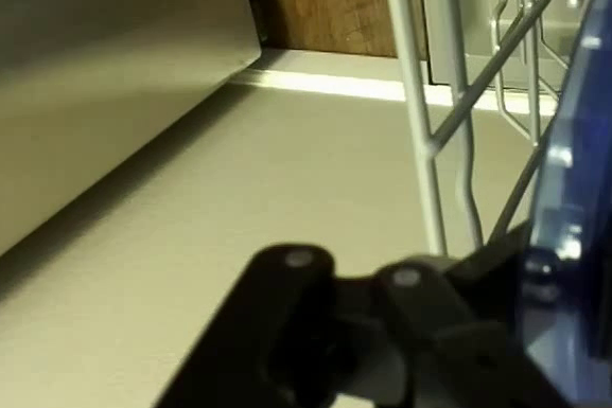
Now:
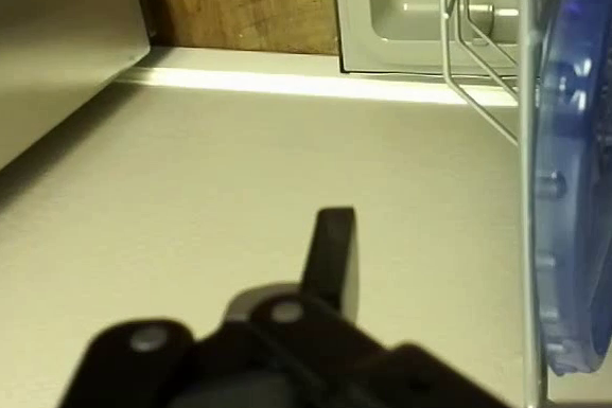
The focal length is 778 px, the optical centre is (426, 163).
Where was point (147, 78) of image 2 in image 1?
[260, 80]
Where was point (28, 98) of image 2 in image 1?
[142, 99]
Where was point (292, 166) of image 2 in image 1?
[376, 178]
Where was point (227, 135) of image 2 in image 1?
[321, 141]
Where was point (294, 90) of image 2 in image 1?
[391, 97]
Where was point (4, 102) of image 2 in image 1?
[116, 108]
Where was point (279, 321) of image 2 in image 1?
on the gripper
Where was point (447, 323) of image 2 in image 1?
hidden
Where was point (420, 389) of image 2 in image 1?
on the gripper
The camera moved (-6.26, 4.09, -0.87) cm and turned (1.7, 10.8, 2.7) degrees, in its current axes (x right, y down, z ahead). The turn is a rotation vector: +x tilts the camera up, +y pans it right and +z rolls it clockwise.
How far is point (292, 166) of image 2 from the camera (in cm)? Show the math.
Match in image 1: (376, 178)
Lens distortion: small
With the camera's turn undone = (376, 178) rotated by (-1.7, -10.8, -2.7) degrees = (226, 208)
Disparity in x = 226 - 292 = -66 px
Pixels from centre = 226 - 426 = -200 px
Depth = (focal length · move right - pixels from centre · move ahead) / disparity = (778 · (-6.26) - (-200) · (-0.87)) / (-66) = (-4870.28 - 174) / (-66) = -5044.28 / (-66) = 76.4 cm
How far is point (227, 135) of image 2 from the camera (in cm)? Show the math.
Match in image 1: (321, 141)
Lens distortion: small
With the camera's turn undone = (321, 141) rotated by (-1.7, -10.8, -2.7) degrees = (166, 172)
Disparity in x = 166 - 227 = -61 px
Pixels from centre = 166 - 426 = -260 px
Depth = (focal length · move right - pixels from centre · move ahead) / disparity = (778 · (-6.26) - (-260) · (-0.87)) / (-61) = (-4870.28 - 226.2) / (-61) = -5096.48 / (-61) = 83.5 cm
